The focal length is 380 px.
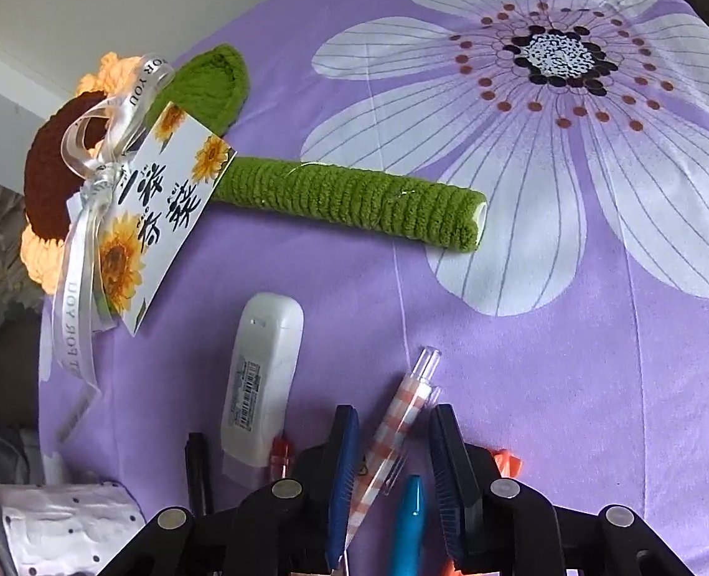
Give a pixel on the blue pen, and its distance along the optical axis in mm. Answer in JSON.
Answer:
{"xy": [404, 564], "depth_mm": 103}

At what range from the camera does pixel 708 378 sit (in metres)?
0.08

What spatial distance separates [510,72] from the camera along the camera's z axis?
0.476 ft

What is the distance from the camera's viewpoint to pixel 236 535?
0.06m

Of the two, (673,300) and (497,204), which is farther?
(497,204)

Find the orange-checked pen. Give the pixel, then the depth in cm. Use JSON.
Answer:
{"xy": [395, 427], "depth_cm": 11.9}

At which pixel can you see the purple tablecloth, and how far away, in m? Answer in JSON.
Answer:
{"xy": [613, 390], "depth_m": 0.098}

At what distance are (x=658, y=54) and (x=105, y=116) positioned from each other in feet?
1.07

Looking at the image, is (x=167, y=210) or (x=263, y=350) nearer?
(x=263, y=350)

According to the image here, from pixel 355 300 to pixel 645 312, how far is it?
0.11 meters

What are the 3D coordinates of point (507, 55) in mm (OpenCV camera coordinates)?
(69, -112, 148)

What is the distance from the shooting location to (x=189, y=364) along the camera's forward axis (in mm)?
178

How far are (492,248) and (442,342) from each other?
0.04 m

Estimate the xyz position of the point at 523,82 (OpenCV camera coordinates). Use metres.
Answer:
(0.072, -0.093, 0.141)

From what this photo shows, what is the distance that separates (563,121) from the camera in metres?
0.13

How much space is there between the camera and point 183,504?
0.16m

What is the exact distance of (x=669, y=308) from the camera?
0.314 ft

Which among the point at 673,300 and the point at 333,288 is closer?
the point at 673,300

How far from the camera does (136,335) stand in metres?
0.20

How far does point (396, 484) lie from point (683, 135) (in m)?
0.18
